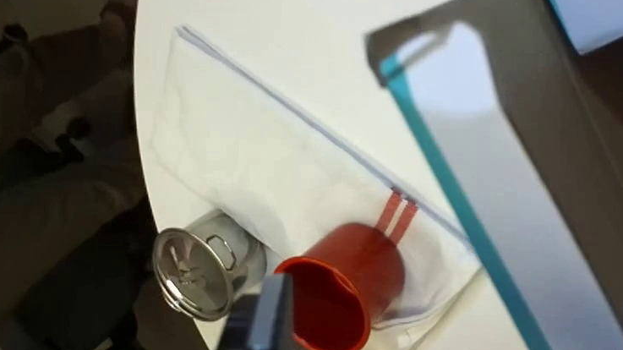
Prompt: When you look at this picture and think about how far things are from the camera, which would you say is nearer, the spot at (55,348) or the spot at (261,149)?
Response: spot at (261,149)

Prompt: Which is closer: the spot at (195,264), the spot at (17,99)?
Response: spot at (195,264)

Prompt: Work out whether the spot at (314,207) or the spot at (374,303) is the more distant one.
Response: spot at (314,207)

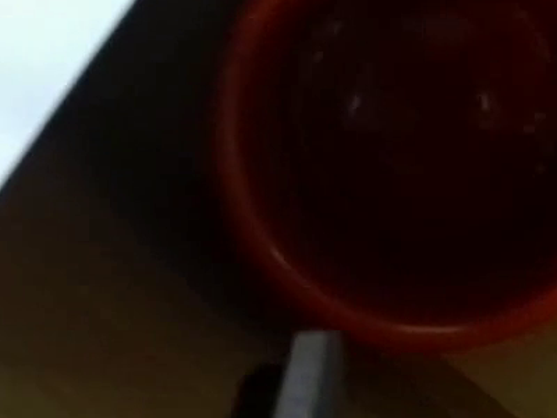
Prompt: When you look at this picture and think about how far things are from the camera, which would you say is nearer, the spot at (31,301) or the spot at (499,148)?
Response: spot at (31,301)

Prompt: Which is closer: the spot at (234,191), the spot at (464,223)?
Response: spot at (234,191)

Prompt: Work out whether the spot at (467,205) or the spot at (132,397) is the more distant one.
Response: spot at (467,205)

